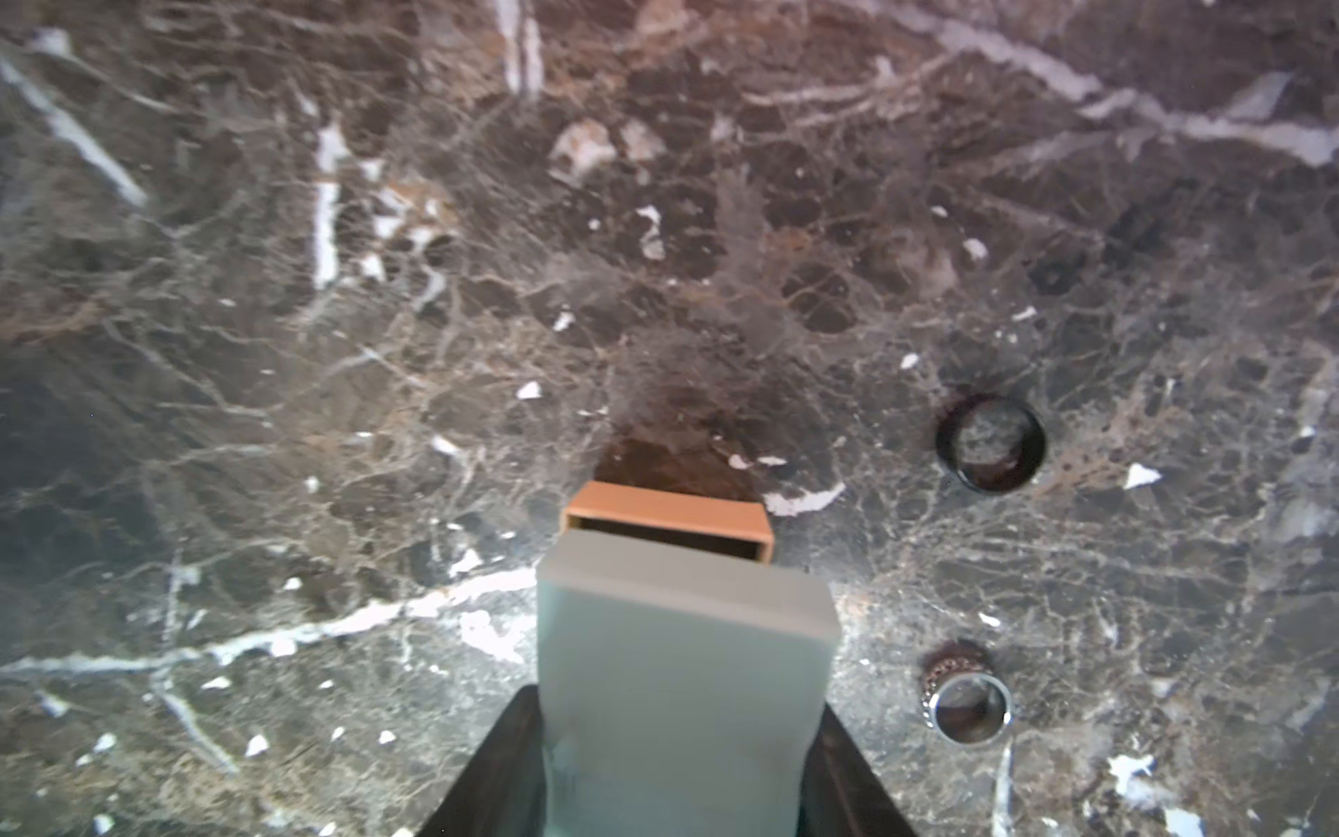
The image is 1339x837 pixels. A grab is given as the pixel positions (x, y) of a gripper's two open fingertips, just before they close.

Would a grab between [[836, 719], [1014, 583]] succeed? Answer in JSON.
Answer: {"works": false, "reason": "slips"}

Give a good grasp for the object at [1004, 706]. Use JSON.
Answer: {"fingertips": [[891, 737], [1026, 647]]}

